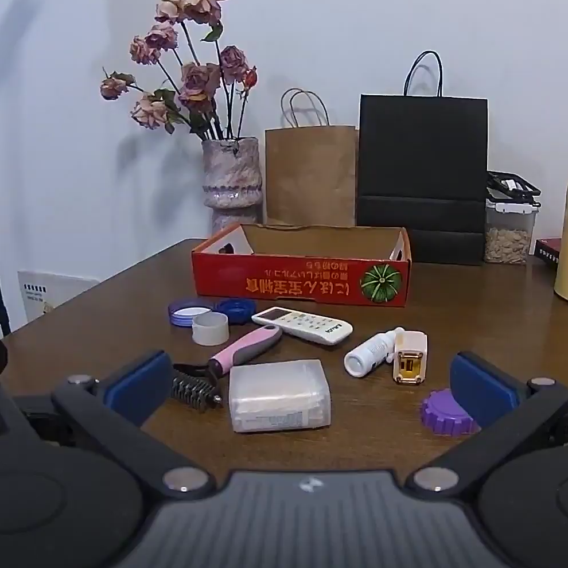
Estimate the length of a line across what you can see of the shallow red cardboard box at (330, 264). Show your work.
Actual size ≈ 32.1 cm
Edges: (192, 261), (410, 267)
Size in the image = √((410 − 192)² + (267 − 261)²) = 218 px
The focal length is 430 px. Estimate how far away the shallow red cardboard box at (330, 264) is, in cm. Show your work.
Distance = focal length × actual size ÷ size in the image = 430 × 32.1 ÷ 218 = 63.3 cm
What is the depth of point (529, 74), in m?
0.776
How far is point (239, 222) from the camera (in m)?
0.903
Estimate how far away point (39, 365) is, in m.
0.418
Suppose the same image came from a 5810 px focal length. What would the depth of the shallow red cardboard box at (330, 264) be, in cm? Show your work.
Distance = focal length × actual size ÷ size in the image = 5810 × 32.1 ÷ 218 = 855.5 cm
